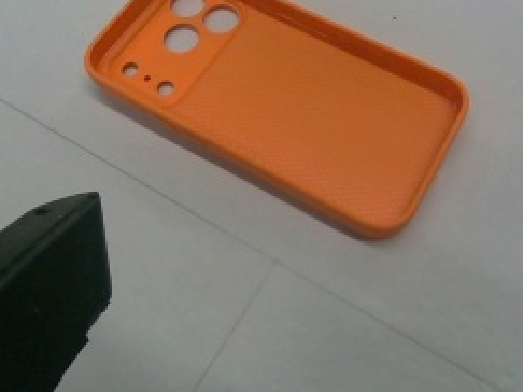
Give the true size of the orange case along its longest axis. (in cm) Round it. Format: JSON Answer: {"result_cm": 16}
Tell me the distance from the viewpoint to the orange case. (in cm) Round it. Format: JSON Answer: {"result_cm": 20}
